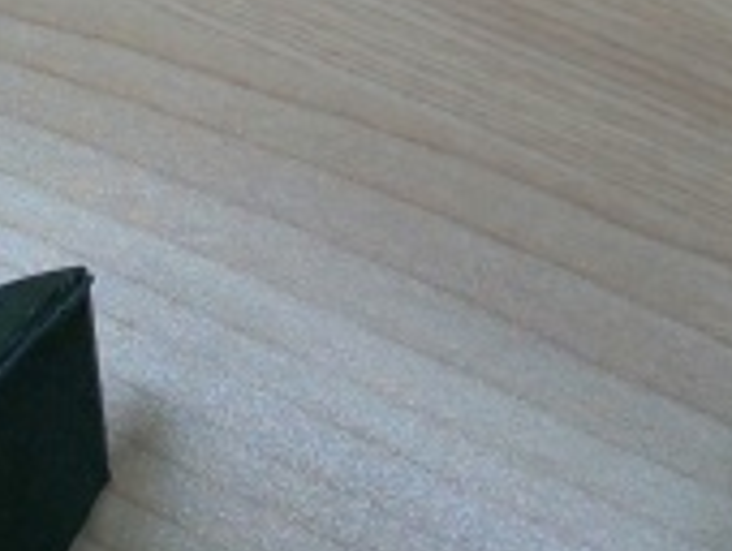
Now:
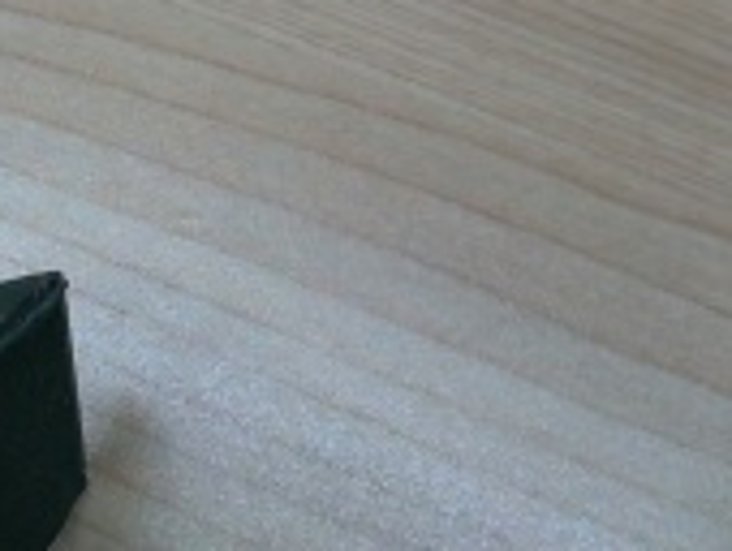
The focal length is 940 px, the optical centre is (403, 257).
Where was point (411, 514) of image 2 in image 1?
[411, 537]
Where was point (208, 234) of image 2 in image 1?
[218, 250]
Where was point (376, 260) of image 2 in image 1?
[384, 281]
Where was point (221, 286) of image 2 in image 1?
[229, 302]
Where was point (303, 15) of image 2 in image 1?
[318, 33]
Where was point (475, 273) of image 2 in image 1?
[482, 296]
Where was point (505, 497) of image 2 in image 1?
[506, 523]
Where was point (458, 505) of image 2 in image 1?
[459, 530]
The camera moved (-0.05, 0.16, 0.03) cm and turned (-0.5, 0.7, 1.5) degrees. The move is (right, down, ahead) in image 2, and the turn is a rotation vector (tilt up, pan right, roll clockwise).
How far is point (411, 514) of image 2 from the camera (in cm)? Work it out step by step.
Same point in image 1: (411, 537)
Lens distortion: small
With the camera's turn undone = (411, 537) rotated by (0.5, -0.7, -1.5) degrees = (407, 528)
Disparity in y = 528 - 514 = 14 px
Pixels from centre = 528 - 257 = 271 px
Depth = (focal length * move down - pixels from centre * move ahead) / disparity = (940 * 0.16 - 271 * 0.03) / 14 = (150.4 - 8.13) / 14 = 142.27 / 14 = 10.2 cm
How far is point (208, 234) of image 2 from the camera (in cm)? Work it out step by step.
Same point in image 1: (218, 250)
Lens distortion: small
With the camera's turn undone = (218, 250) rotated by (0.5, -0.7, -1.5) degrees = (206, 247)
Disparity in y = 247 - 234 = 13 px
Pixels from centre = 247 - 257 = -10 px
Depth = (focal length * move down - pixels from centre * move ahead) / disparity = (940 * 0.16 - (-10) * 0.03) / 13 = (150.4 - (-0.3)) / 13 = 150.7 / 13 = 11.6 cm
